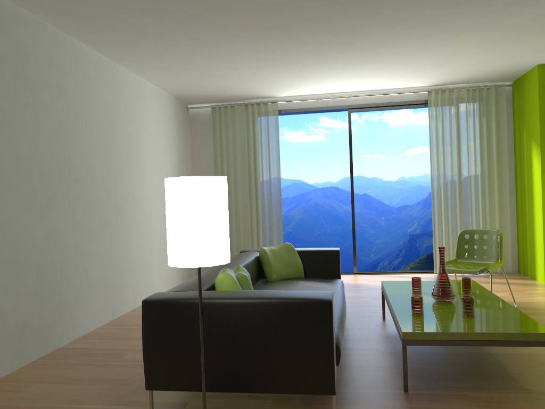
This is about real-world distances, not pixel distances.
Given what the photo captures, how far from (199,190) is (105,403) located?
4.96 feet

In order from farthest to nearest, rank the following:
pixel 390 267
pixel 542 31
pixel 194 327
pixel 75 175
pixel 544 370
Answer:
pixel 390 267, pixel 542 31, pixel 75 175, pixel 544 370, pixel 194 327

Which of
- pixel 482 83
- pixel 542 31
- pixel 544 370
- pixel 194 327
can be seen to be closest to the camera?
pixel 194 327

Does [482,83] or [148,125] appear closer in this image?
[148,125]

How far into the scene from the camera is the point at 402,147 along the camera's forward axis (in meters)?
12.7

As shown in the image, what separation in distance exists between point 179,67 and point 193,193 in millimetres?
3575

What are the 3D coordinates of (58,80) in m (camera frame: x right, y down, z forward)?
(-1.79, -1.04, 3.95)

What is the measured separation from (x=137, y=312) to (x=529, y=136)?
17.0 ft

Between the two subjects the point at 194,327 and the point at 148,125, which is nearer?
the point at 194,327

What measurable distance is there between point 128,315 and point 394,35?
3.82m

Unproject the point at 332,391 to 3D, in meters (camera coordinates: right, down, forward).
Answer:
(0.30, 0.93, 2.35)

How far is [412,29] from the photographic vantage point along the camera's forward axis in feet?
14.1

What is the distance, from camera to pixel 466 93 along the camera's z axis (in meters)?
6.49

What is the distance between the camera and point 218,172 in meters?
7.07

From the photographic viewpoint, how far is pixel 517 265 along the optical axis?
258 inches

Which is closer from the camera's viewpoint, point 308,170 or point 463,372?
point 463,372

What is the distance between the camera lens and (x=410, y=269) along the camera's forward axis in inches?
501

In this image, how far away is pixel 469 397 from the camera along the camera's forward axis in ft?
8.53

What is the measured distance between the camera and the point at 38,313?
11.8 feet

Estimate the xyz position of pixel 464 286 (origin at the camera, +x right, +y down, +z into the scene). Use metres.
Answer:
(1.49, 0.63, 3.65)

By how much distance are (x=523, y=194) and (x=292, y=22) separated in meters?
4.12

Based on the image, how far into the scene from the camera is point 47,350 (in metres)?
3.67

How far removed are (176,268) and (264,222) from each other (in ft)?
4.69
